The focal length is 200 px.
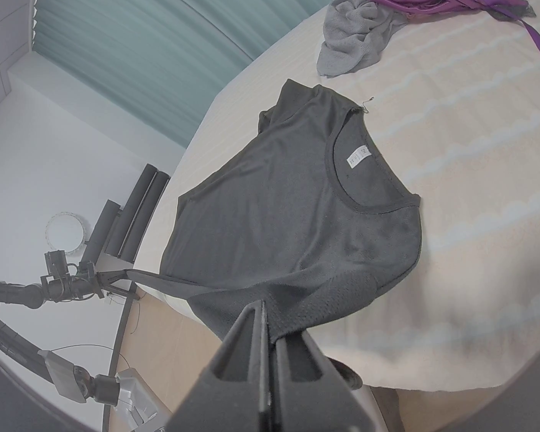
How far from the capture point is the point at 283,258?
0.26 metres

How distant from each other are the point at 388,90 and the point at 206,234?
0.44 meters

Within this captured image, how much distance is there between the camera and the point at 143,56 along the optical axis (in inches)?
51.87

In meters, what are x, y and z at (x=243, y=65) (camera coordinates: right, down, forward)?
(-0.218, -1.270, 1.406)

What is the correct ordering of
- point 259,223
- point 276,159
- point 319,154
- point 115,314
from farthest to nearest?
1. point 115,314
2. point 276,159
3. point 259,223
4. point 319,154

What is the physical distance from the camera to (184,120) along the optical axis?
2.07 meters

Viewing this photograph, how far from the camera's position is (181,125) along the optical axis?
2.15 m

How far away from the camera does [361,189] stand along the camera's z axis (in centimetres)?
21.7

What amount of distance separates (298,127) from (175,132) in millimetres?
2466

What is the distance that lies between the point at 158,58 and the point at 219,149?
1.65 m

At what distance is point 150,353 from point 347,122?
2156mm

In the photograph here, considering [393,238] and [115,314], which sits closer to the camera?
[393,238]

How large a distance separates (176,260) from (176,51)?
184.0cm

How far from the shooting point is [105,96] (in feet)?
5.61

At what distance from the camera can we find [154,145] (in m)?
2.22

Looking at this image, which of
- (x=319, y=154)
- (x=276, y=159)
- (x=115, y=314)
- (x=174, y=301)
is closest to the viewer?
(x=319, y=154)

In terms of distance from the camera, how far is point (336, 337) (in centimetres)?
17.1

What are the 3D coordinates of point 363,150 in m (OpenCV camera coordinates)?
(0.121, -0.083, 0.232)

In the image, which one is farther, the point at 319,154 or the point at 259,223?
the point at 259,223

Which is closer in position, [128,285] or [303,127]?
[303,127]

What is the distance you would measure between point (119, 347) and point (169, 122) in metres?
2.86

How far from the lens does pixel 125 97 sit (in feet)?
5.71

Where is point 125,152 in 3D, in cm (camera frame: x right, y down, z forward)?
(-175.6, -75.1, 199.0)
